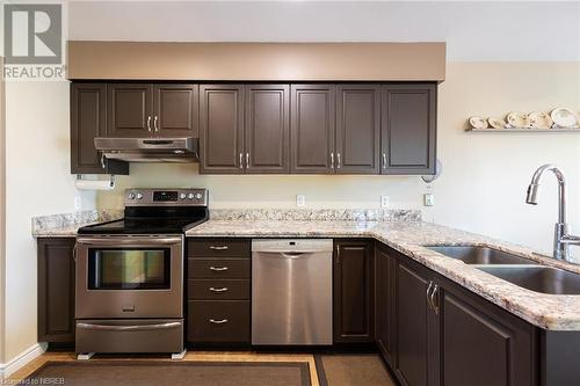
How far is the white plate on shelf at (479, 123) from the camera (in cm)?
310.5
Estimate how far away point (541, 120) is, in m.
3.096
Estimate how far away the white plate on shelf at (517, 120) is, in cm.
310.5
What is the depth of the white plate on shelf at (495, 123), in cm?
311.9
